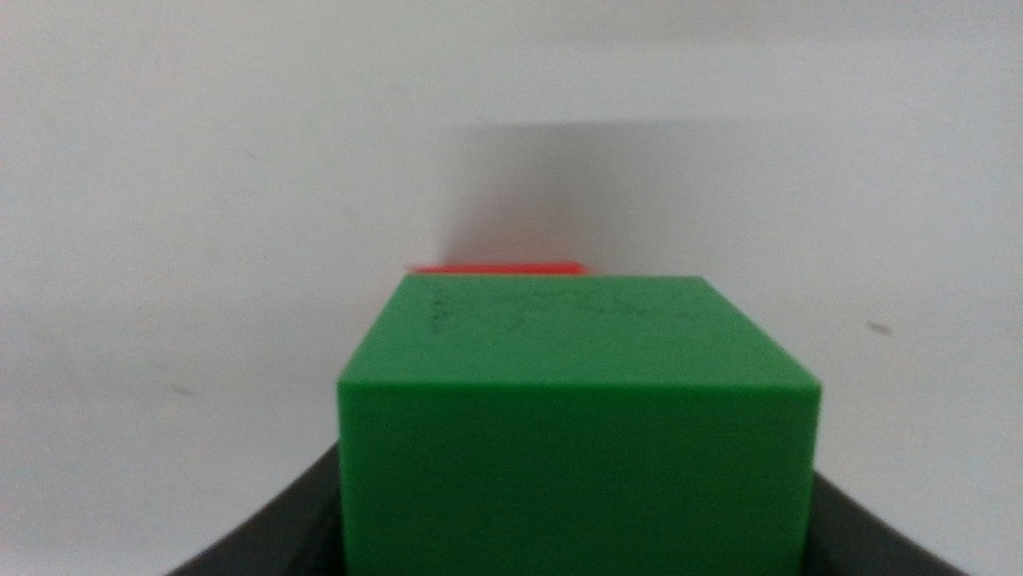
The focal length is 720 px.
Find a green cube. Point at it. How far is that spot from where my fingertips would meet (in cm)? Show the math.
Where the fingertips would meet: at (545, 486), depth ≈ 11.9 cm
Green cube: at (577, 418), depth ≈ 7.9 cm
Forward = object depth - fingertip depth = 7.9 - 11.9 = -4.0 cm
Right of the fingertips ≈ 0.1 cm
Down from the fingertips ≈ -1.8 cm
Total distance = sqrt(forward^2 + right^2 + down^2) = sqrt((-4.0)^2 + 0.1^2 + (-1.8)^2) = 4.4 cm
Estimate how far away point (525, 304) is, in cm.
11.7
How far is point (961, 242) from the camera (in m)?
0.248
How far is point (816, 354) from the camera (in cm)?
25.0
